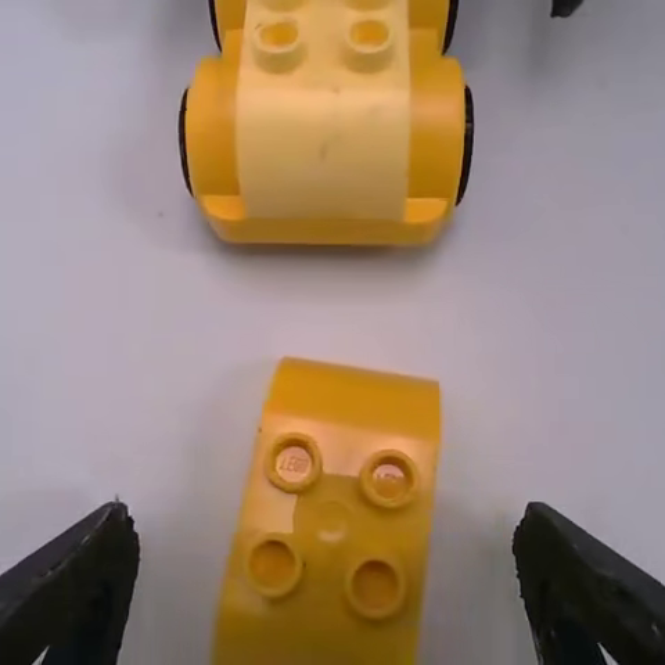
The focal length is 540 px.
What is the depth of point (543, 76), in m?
0.147
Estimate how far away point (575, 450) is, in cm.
11.1
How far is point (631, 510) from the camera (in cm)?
10.7
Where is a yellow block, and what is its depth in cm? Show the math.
Location: (326, 571)
Edges: (241, 510), (428, 531)
Span in the image = √((428 − 241)² + (531 − 510)²) = 188 px
Real span ≈ 3.0 cm
Depth = focal length × real span ÷ span in the image = 540 × 3.0 ÷ 188 = 8.6 cm
